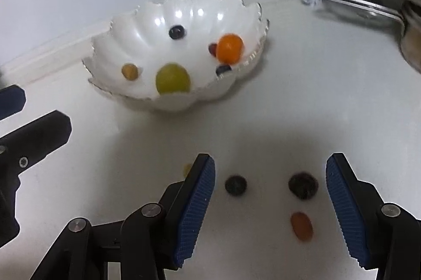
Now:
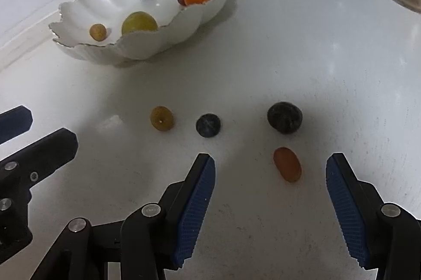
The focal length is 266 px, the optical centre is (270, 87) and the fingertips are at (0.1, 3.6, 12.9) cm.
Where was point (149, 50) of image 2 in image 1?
[183, 106]
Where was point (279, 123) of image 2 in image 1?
[298, 190]
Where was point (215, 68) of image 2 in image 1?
[243, 128]
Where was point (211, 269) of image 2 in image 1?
out of view
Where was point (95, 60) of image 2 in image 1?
[127, 105]
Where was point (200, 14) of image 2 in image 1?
[233, 78]
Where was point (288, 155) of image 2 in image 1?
[303, 219]
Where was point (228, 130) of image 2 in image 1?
[253, 191]
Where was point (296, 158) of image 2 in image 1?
[309, 222]
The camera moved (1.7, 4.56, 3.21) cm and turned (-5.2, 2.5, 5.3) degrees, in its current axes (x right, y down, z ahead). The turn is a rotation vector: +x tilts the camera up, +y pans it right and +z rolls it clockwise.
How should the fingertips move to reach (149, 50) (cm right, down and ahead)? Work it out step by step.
In image 1: (183, 106)
Lens distortion: too large to triangulate
Depth by eye ≈ 26.8 cm
Right of the camera ≈ -13.3 cm
Down from the camera ≈ -4.1 cm
From the fingertips = (right, down, depth) - fingertips = (-13.3, -4.1, 26.8) - (0.1, 3.6, 12.9) = (-13.4, -7.7, 13.9) cm
Is that point where the fingertips would close? no
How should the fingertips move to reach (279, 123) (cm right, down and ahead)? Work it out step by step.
In image 1: (298, 190)
Lens distortion: too large to triangulate
Depth by eye ≈ 22.1 cm
Right of the camera = (x - centre x) * depth / focal length = (279 - 270) * 22.1 / 266 = 0.7 cm
Down from the camera = (y - centre y) * depth / focal length = (123 - 87) * 22.1 / 266 = 3.0 cm
From the fingertips = (right, down, depth) - fingertips = (0.7, 3.0, 22.1) - (0.1, 3.6, 12.9) = (0.6, -0.6, 9.2) cm
Is that point where the fingertips would close? no
